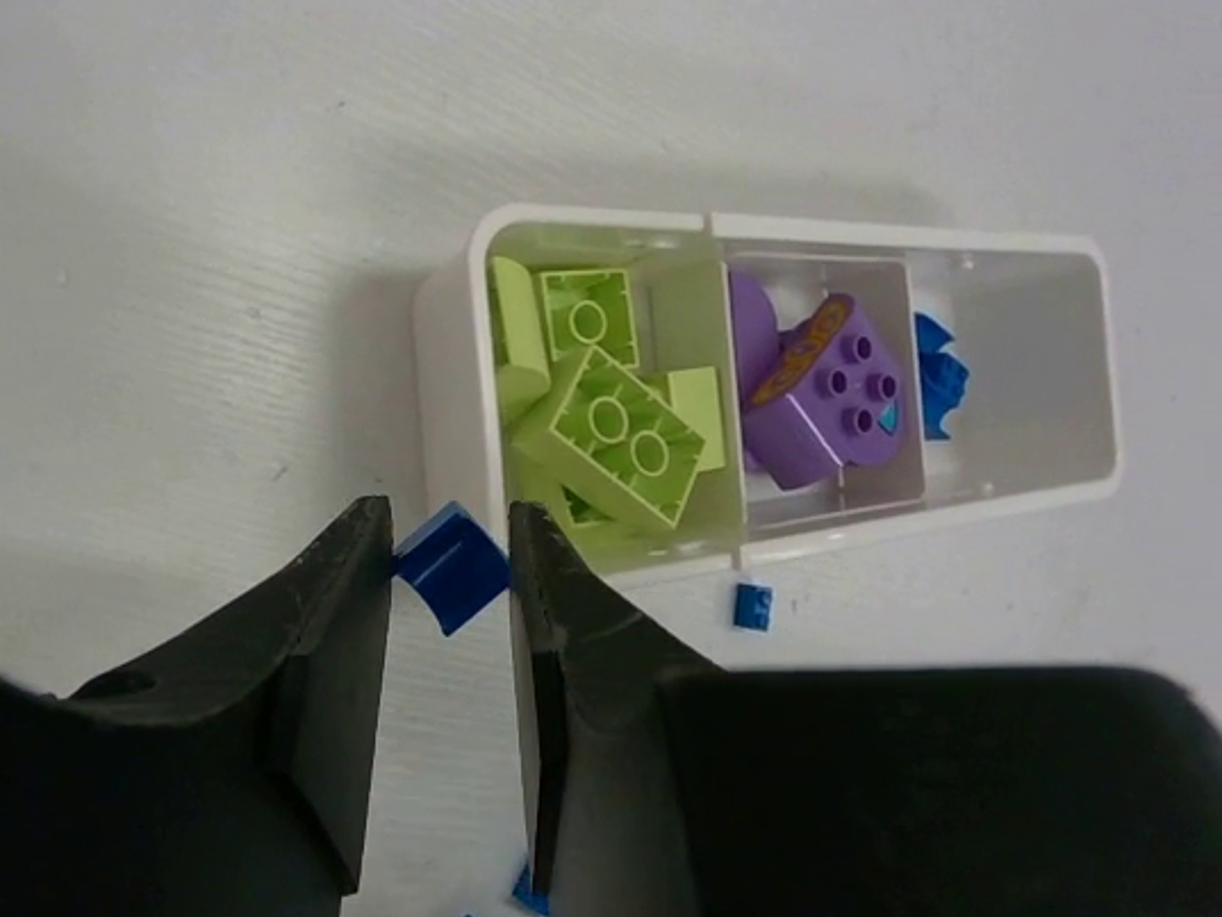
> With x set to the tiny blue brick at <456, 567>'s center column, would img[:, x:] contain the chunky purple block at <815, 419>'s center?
Yes
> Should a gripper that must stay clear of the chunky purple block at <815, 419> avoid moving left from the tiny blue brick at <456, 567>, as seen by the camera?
No
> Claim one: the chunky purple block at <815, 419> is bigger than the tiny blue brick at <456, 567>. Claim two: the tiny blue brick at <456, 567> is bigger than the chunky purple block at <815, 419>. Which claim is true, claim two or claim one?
Claim one
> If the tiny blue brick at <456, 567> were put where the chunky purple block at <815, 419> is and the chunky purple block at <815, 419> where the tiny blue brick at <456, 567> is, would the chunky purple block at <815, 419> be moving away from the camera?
No
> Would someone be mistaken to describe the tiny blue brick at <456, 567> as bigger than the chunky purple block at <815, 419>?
Yes
